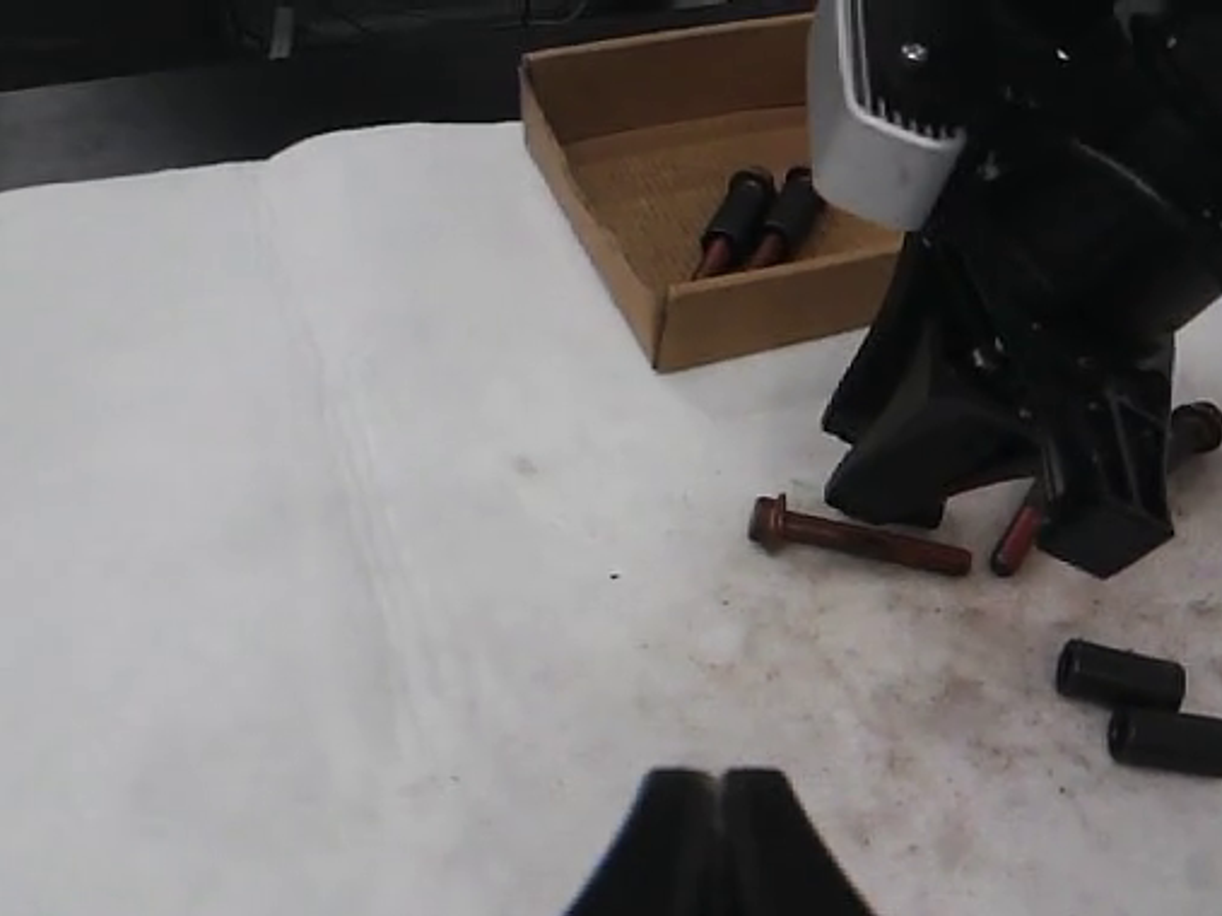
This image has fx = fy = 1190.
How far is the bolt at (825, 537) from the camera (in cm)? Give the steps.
Actual span: about 6.9 cm
Endpoints: (753, 516), (954, 575)
Span in pixels = sqrt((954 - 753)^2 + (575 - 516)^2) = 209 px
Distance = focal length * actual span / span in pixels = 1190 * 6.9 / 209 = 39.3 cm
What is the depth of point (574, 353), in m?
0.44
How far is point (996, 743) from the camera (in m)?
0.35
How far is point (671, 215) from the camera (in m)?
0.49
